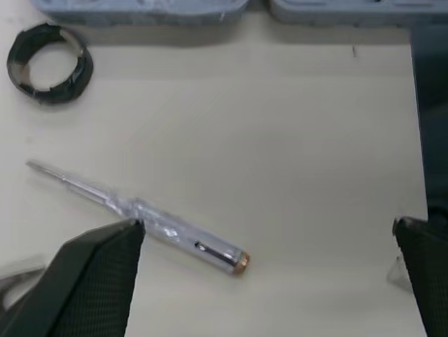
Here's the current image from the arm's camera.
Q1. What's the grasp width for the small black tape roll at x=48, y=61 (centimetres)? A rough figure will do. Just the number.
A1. 4

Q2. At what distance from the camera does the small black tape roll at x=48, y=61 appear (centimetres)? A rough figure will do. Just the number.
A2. 21

